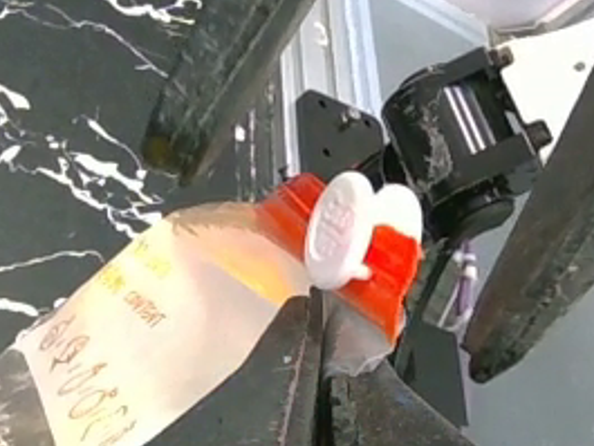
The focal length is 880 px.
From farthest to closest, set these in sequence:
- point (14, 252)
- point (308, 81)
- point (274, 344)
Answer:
point (308, 81)
point (14, 252)
point (274, 344)

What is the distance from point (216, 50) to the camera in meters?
0.108

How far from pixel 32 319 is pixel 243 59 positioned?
317 millimetres

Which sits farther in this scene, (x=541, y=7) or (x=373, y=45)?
(x=541, y=7)

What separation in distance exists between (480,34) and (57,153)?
1.537ft

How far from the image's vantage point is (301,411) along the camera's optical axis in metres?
0.097

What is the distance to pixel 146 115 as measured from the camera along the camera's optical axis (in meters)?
0.497

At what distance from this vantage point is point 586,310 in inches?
27.17

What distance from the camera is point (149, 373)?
16.5 cm

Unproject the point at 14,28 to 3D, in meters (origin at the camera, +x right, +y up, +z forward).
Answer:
(-0.149, 0.103, 0.469)

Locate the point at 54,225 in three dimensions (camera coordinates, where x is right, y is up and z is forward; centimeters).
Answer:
(-11.6, -0.1, 42.7)

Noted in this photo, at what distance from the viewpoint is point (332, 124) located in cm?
58.4

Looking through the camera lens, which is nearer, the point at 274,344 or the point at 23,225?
the point at 274,344

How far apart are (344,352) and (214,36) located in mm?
45

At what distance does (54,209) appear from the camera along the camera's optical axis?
1.414 ft

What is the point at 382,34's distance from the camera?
2.256 feet

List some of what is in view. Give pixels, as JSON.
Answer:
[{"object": "white slider", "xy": [355, 227]}]
